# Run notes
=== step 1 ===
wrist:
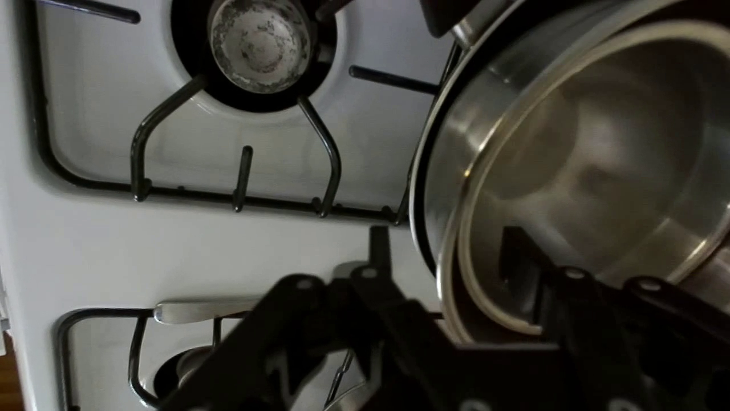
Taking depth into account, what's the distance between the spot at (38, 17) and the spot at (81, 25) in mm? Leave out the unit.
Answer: 19
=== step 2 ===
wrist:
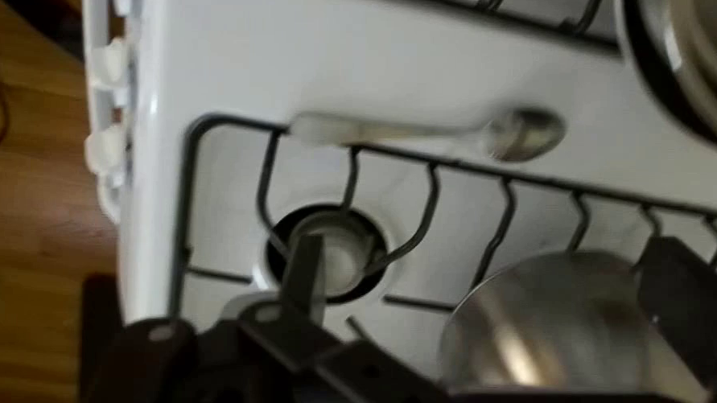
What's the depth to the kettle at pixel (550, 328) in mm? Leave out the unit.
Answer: 405
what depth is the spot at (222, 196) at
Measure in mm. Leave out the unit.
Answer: 440
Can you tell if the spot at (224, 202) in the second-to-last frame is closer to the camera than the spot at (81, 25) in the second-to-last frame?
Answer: No.
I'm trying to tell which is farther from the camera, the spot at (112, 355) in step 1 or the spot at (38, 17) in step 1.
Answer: spot at (112, 355) in step 1
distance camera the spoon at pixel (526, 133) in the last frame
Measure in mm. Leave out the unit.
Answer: 408
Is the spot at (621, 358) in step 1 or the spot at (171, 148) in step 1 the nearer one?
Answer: spot at (621, 358) in step 1
